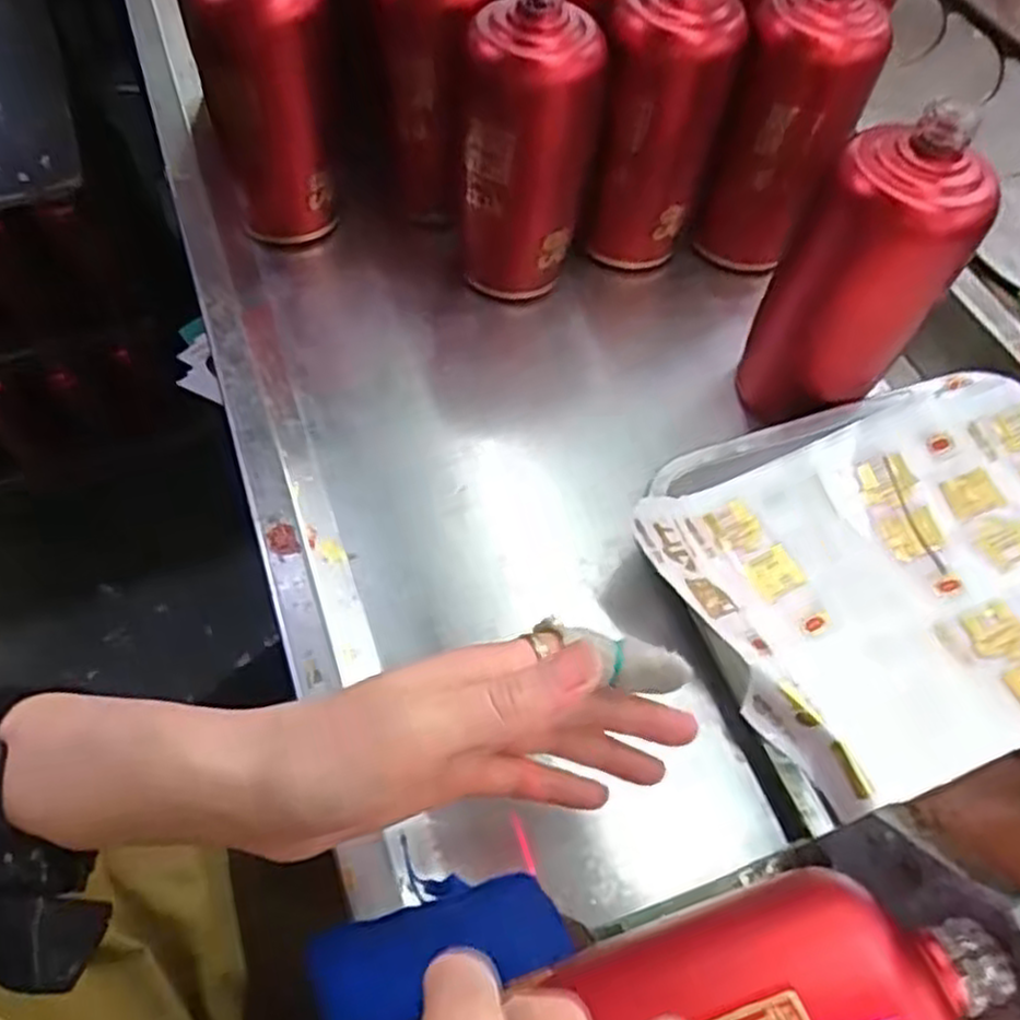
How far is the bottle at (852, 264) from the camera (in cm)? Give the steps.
Endpoints: (964, 106), (763, 426)
Actual size ≈ 20.6 cm
Size in the image = √((964 − 763)² + (426 − 106)²) = 378 px
Focal length ≈ 820 px
Depth = focal length × actual size ÷ size in the image = 820 × 20.6 ÷ 378 = 44.7 cm
